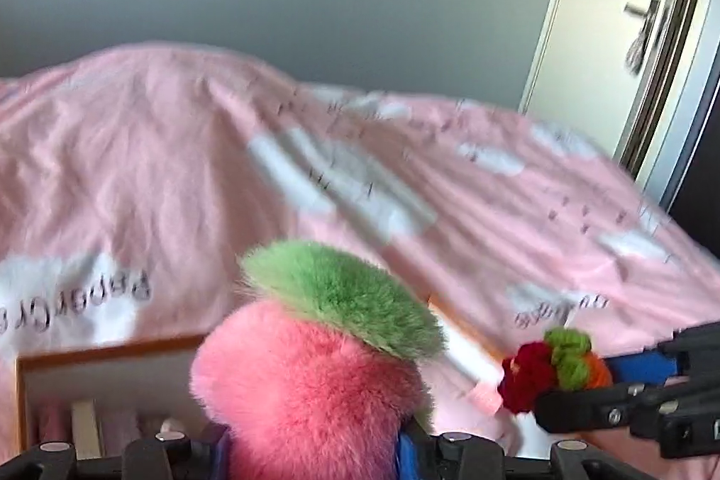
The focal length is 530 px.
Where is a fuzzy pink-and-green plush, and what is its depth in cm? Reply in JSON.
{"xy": [311, 376], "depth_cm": 11.9}
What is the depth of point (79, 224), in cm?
44.5
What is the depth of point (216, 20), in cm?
176.7
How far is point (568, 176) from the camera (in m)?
0.93
